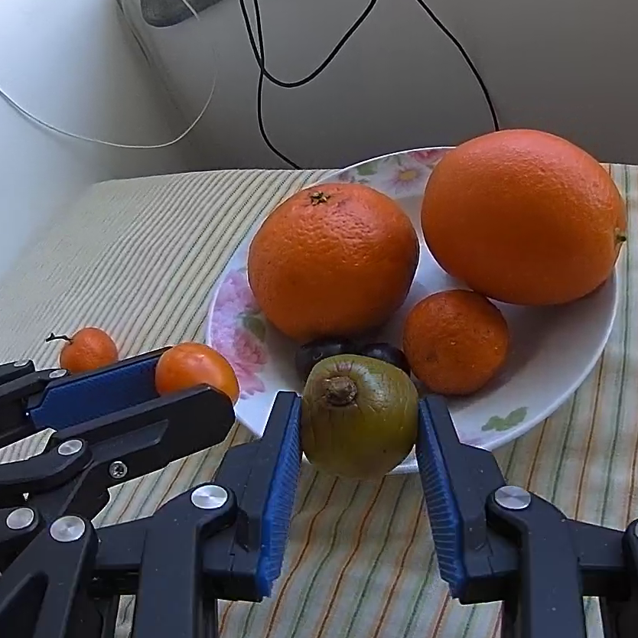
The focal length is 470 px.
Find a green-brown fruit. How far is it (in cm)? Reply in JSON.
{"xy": [361, 416], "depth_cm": 10.6}
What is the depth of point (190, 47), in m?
0.498
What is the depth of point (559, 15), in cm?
33.5
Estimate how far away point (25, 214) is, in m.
0.429
